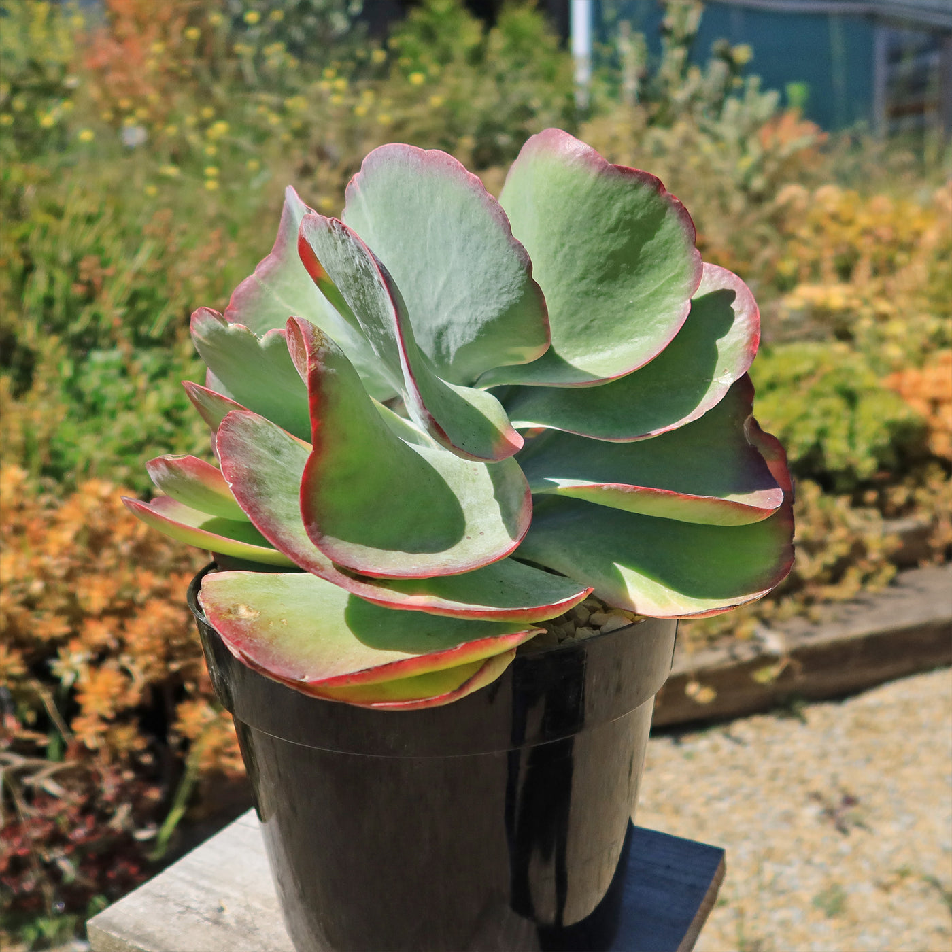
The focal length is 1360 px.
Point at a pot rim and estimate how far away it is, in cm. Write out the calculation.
Location: (470, 718)
Edge pixels: (226, 706), (664, 680)
Apparent size = √((664 − 226)² + (706 − 680)²) = 439 px
Physical size ≈ 14.4 cm
Depth = focal length × physical size ÷ apparent size = 1360 × 14.4 ÷ 439 = 44.6 cm
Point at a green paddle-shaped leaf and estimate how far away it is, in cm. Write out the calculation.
Location: (439, 596)
Edge pixels: (225, 468), (562, 613)
Apparent size = √((562 − 225)² + (613 − 468)²) = 367 px
Physical size ≈ 11.5 cm
Depth = focal length × physical size ÷ apparent size = 1360 × 11.5 ÷ 367 = 42.6 cm
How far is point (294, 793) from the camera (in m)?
0.468
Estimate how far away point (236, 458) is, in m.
0.422
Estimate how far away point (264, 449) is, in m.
0.433
